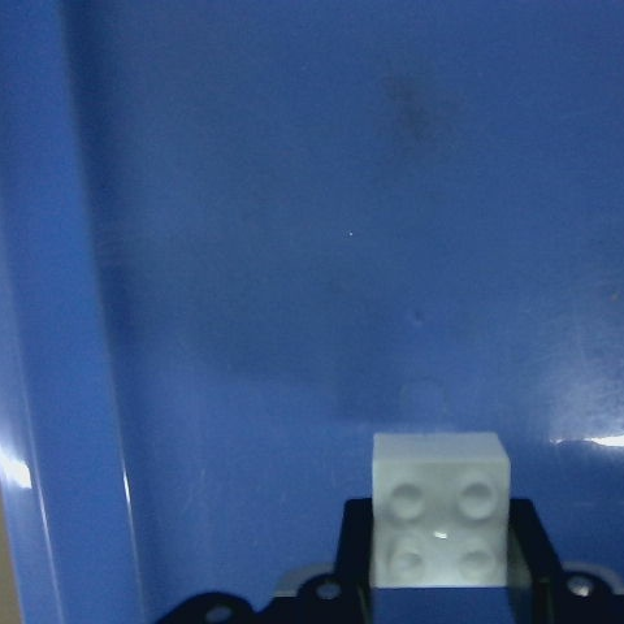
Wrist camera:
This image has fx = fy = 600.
How wide must the gripper open to fit around the white block seen at 441,484? (in inches)
Answer: Just about 1.2in.
From where this photo was taken, how far away is the white block seen at 441,484? (in inches)
Answer: The depth is 5.5in.
